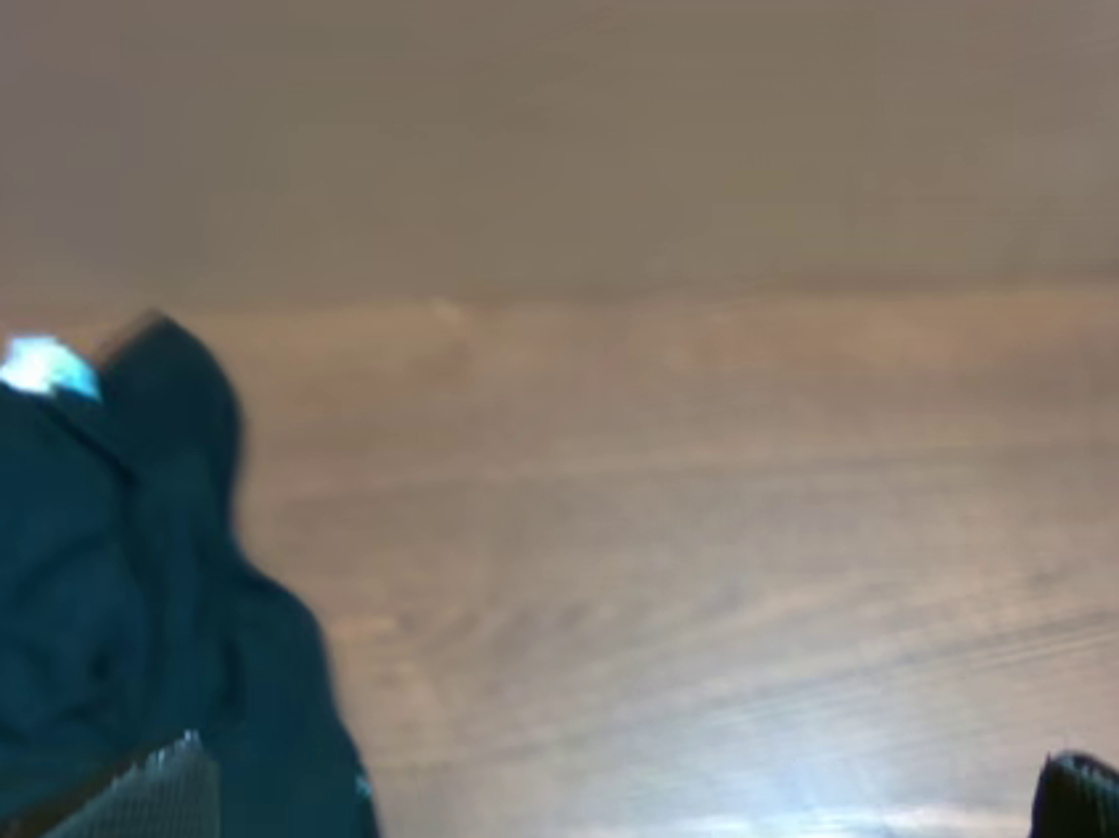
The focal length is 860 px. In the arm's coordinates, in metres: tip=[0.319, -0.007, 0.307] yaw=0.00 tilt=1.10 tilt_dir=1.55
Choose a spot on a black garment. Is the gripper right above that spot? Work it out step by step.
Black garment: at (35, 622)
Spot straight below the gripper: below the picture
Gap right in the picture: about -0.268 m
Gap up in the picture: about 0.155 m
Picture right, in the arm's axes = (cos(yaw), sin(yaw)) = (cos(0.00), sin(0.00)) = (1.000, 0.000)
Picture up, in the arm's axes = (-sin(yaw), cos(yaw)) = (0.000, 1.000)
Move = gap right * picture right + gap up * picture up = -0.268 * (1.000, 0.000) + 0.155 * (0.000, 1.000) = (-0.268, 0.155) m
New position = tip + move = (0.319, -0.007) + (-0.268, 0.155) = (0.051, 0.148) m
Distance to move = sqrt((-0.268)^2 + 0.155^2) = 0.310 m
Lined up (within 0.02 m)? 0.310 >= 0.02, so no
